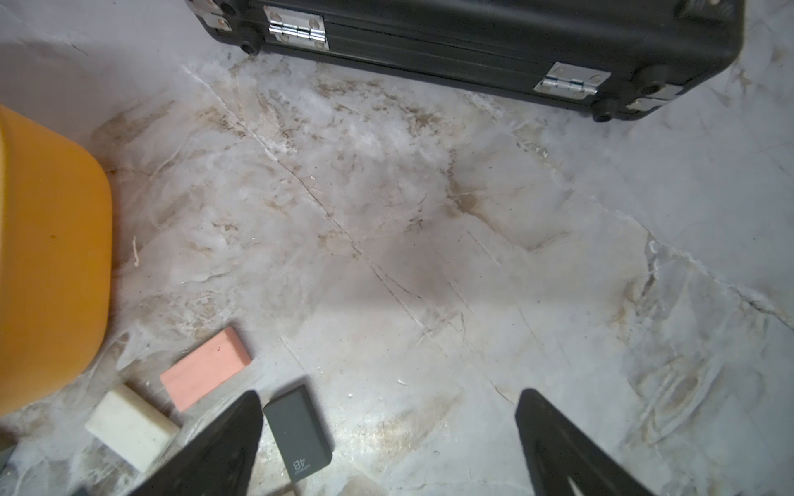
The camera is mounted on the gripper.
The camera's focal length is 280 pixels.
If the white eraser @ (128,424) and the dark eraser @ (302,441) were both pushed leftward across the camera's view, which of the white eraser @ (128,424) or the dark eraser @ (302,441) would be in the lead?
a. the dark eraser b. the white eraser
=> b
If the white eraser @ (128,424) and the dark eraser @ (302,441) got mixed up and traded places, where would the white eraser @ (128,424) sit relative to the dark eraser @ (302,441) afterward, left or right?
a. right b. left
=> a
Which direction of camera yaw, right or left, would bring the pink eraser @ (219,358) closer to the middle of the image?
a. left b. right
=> a
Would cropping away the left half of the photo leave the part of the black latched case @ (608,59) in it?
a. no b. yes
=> b
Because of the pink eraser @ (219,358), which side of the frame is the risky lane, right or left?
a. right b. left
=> b
